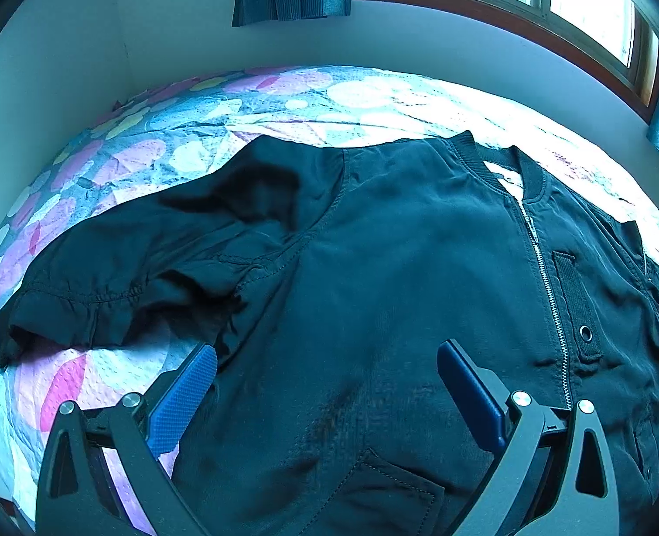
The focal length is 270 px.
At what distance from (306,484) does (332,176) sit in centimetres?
24.0

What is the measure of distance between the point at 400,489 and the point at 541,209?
30.6 cm

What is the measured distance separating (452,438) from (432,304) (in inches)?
3.41

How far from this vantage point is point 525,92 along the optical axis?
502mm

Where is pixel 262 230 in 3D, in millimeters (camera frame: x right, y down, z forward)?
(-50, -28, 198)

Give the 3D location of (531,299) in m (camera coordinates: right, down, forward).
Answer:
(0.160, 0.025, 0.169)

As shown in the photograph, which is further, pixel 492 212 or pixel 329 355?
pixel 492 212

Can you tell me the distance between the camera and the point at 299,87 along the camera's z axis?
16.31 inches

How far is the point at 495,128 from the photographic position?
1.117 feet

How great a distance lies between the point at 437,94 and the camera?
1.305ft

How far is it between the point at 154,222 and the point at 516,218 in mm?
361

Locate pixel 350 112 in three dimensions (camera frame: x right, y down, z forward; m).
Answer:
(0.031, -0.227, 0.349)

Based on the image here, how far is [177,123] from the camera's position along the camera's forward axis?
1.194 feet

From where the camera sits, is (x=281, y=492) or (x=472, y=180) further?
(x=472, y=180)

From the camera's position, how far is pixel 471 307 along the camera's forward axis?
16.6 centimetres

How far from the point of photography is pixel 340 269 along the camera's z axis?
16.7 cm

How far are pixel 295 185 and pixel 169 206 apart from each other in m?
0.14

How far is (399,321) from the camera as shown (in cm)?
15.7

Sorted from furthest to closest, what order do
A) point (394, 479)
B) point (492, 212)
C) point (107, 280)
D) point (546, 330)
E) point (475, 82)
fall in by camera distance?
point (475, 82), point (492, 212), point (107, 280), point (546, 330), point (394, 479)

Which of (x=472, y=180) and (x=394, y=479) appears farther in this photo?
(x=472, y=180)

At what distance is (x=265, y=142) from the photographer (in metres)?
0.23

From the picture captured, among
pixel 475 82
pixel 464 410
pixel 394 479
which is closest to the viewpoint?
pixel 464 410

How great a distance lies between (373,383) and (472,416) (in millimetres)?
69
